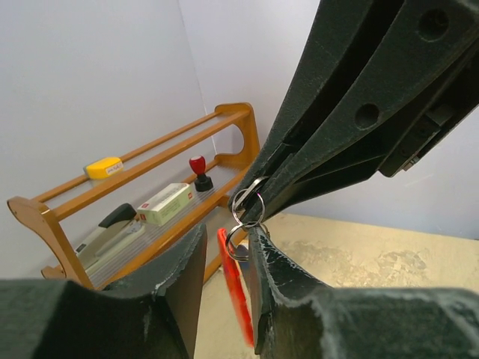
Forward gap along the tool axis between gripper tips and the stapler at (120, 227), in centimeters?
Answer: 20.6 centimeters
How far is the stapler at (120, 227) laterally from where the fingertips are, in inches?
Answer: Left: 8.1 inches
